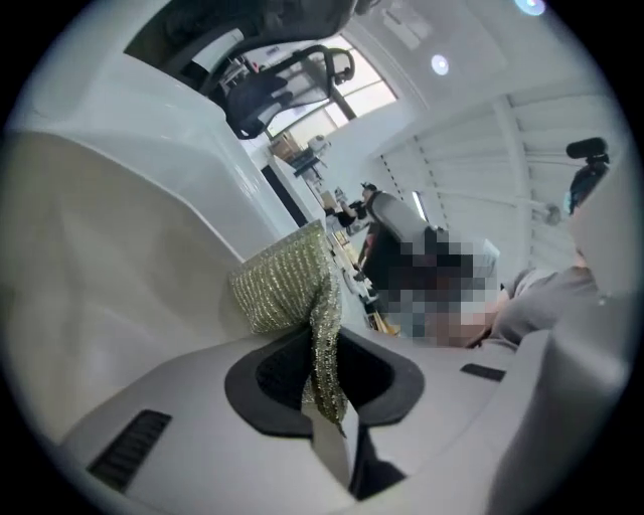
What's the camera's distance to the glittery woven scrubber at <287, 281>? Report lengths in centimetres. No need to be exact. Estimated at 11 centimetres.
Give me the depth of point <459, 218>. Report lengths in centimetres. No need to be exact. I'd estimate 275 centimetres.
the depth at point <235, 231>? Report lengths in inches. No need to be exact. I'd estimate 7 inches.
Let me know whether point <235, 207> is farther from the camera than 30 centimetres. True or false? False.
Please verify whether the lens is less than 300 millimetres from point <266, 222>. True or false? True.
